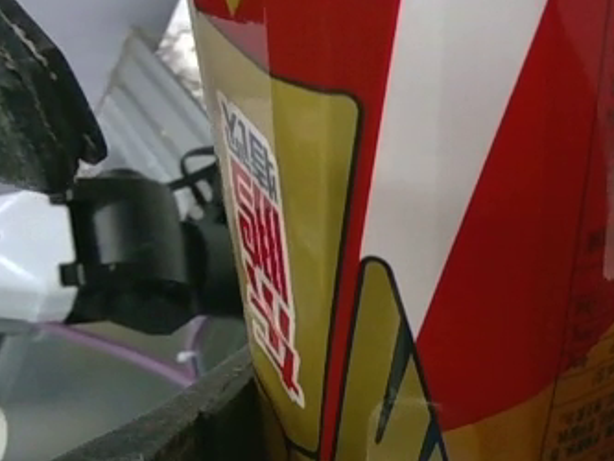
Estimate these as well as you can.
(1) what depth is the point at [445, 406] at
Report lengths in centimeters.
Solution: roughly 8.9 cm
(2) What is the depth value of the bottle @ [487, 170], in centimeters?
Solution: roughly 7.2 cm
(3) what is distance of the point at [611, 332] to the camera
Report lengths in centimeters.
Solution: roughly 8.5 cm
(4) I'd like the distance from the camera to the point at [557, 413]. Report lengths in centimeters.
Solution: roughly 9.0 cm
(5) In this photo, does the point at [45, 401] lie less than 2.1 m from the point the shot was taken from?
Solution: yes
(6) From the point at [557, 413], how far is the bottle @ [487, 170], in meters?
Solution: roughly 0.035 m
